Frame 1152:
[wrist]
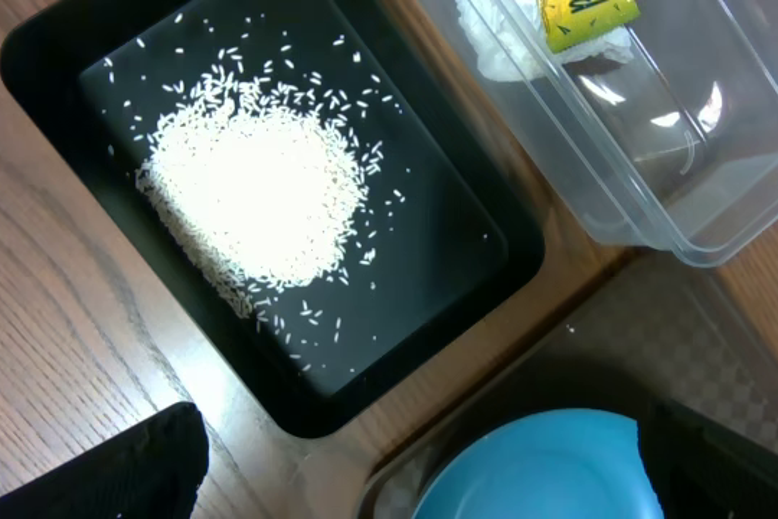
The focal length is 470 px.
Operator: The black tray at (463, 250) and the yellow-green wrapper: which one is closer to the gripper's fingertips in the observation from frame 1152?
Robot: The black tray.
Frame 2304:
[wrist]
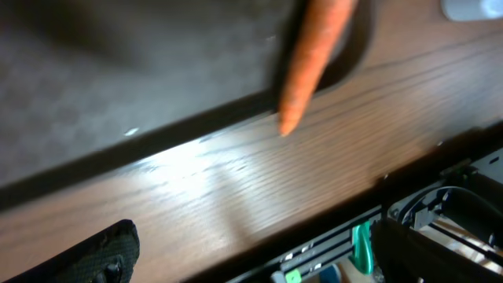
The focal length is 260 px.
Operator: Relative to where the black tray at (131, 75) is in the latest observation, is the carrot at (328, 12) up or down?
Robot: Up.
